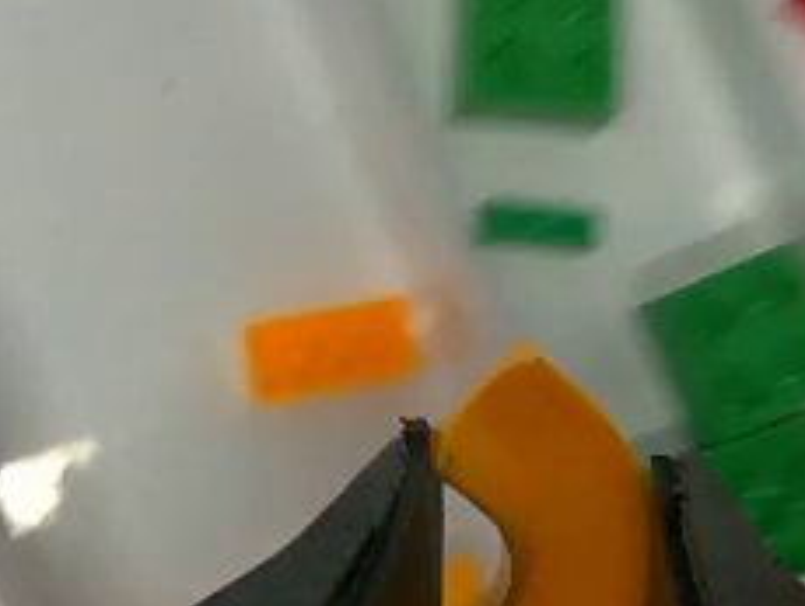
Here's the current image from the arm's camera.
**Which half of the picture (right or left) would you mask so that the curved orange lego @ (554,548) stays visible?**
Left.

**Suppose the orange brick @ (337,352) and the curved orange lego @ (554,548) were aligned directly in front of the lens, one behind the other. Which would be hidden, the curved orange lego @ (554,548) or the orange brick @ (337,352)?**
The orange brick.

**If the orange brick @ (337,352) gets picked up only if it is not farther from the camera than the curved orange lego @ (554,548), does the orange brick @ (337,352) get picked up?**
No.

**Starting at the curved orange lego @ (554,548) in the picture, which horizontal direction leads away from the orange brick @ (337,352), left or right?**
Right.

